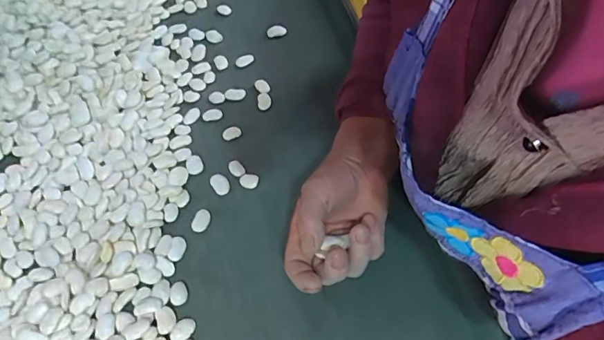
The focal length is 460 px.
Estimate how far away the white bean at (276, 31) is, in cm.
59.7
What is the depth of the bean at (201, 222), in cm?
46.6
